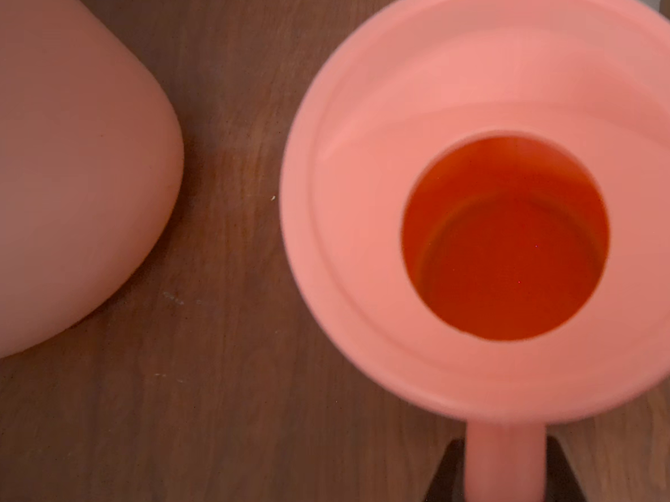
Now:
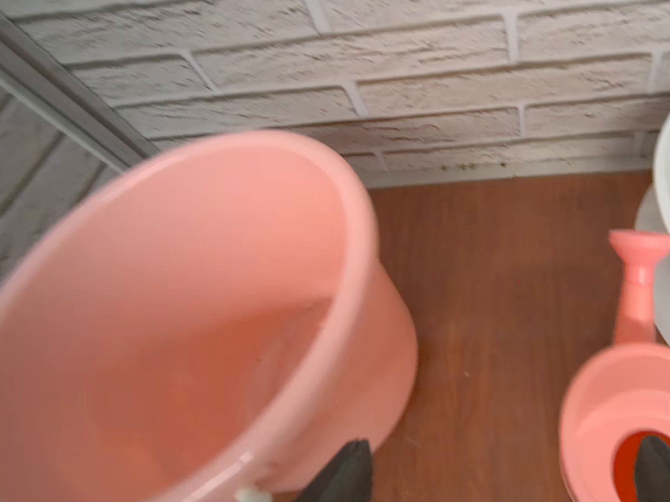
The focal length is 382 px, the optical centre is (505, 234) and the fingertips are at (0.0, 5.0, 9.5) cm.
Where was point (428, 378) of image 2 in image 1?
[210, 206]
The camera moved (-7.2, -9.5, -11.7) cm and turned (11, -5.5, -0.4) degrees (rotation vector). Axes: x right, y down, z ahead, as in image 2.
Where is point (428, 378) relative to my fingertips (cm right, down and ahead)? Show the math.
In image 1: (210, 206)
Lens distortion: small
With the camera's turn undone = (210, 206) rotated by (-11, 5.5, 0.4) degrees = (264, 277)
Shift in x = 264 − 428 = -164 px
Pixels from centre = 264 − 505 = -241 px
Depth = (focal length × move right − pixels from centre × move ahead) ÷ shift = (382 × (-7.2) − (-241) × (-11.7)) ÷ (-164) = (-2750.4 − 2819.7) ÷ (-164) = -5570.1 ÷ (-164) = 34.0 cm
Right of the camera ≈ -6.8 cm
Down from the camera ≈ 12.0 cm
From the fingertips = (right, down, depth) − fingertips = (-6.8, 12.0, 34.0) − (0.0, 5.0, 9.5) = (-6.8, 7.0, 24.5) cm
Between the fingers? no
